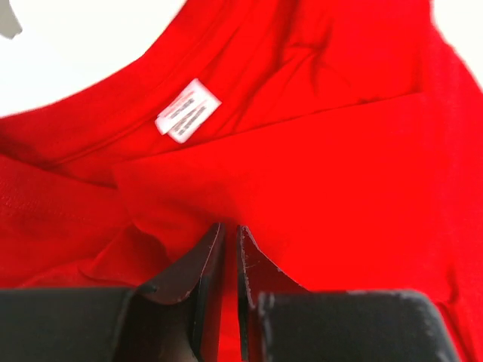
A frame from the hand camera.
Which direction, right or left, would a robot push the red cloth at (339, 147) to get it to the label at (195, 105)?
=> Left.
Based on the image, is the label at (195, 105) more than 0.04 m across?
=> No.
